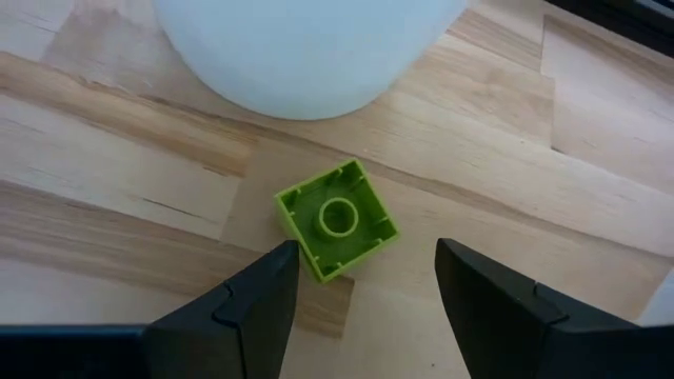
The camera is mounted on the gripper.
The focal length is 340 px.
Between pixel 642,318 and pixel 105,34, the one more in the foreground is pixel 105,34.
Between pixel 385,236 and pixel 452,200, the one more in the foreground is pixel 385,236.
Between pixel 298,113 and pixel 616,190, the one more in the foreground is pixel 298,113.
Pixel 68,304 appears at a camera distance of 4.2 inches.
